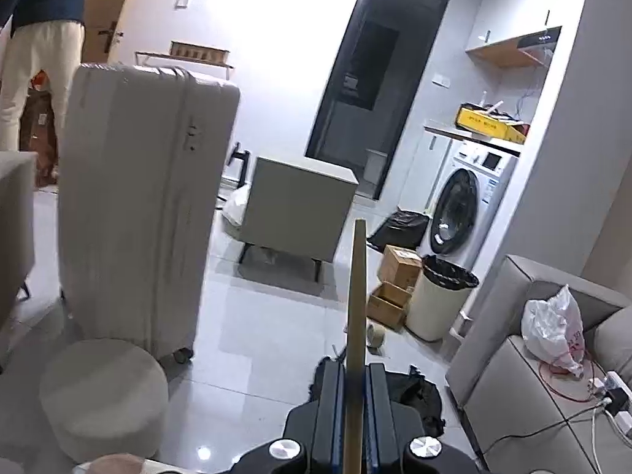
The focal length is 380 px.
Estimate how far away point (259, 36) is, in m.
2.116
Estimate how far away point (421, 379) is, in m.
1.059
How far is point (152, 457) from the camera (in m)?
0.683
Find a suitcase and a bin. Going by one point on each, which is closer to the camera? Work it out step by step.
Suitcase: pixel (145, 136), depth ≈ 58.3 cm
Bin: pixel (442, 288), depth ≈ 140.0 cm
Depths: 58.3 < 140.0
Closer: suitcase
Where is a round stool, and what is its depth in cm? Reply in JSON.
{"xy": [101, 391], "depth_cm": 57.7}
